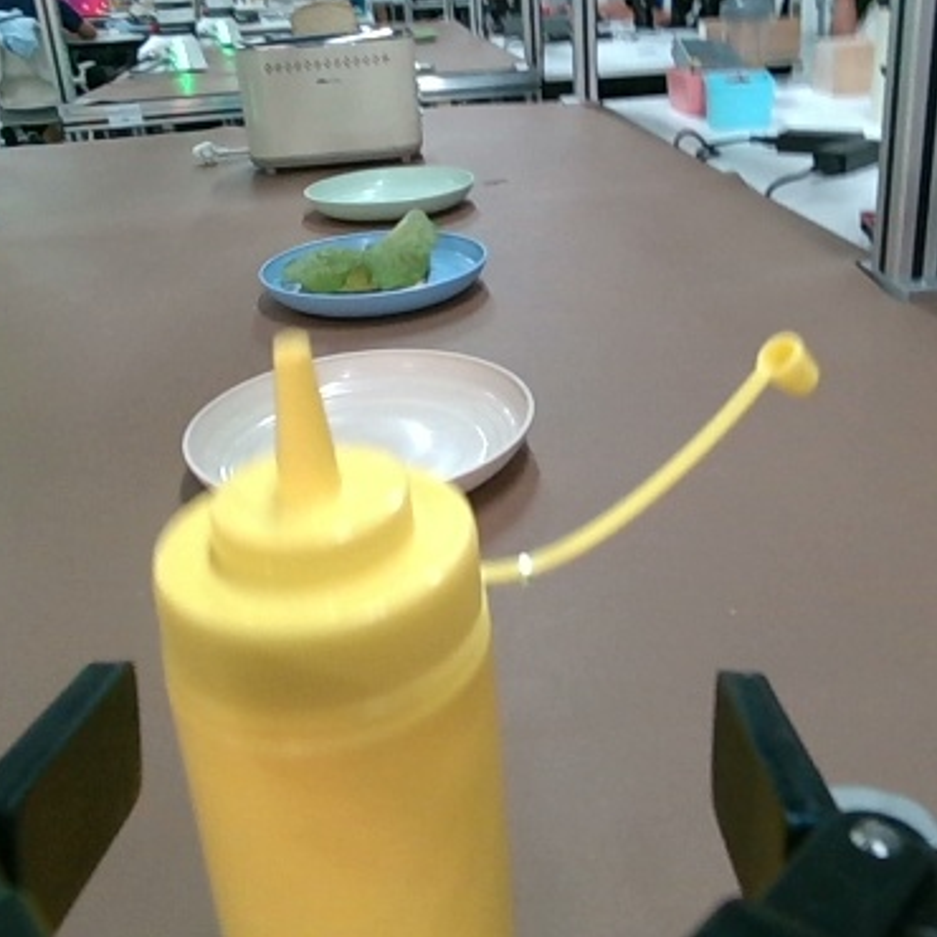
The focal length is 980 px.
Which side edge of the image, left or right, would the bottle seen at [322, 598] reach first if pushed sideways along the shortest route out?
left
Pushing the bottle seen at [322, 598] rightward: does that bring it nearer the image centre?
yes
